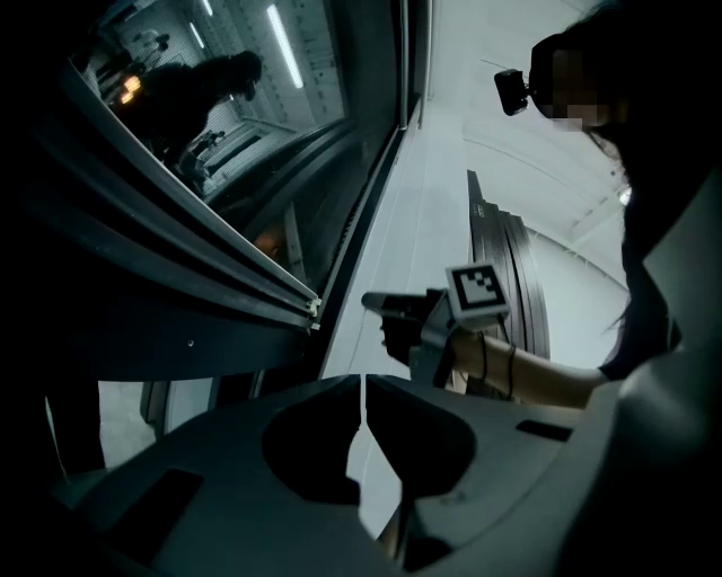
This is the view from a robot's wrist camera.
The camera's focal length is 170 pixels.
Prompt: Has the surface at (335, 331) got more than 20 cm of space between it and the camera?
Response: Yes

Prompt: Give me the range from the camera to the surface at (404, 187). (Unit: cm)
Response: 45.2

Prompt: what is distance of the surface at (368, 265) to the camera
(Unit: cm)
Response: 38.0

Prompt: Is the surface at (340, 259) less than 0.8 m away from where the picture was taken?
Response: Yes

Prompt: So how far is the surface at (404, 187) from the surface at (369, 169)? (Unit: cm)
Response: 11.7

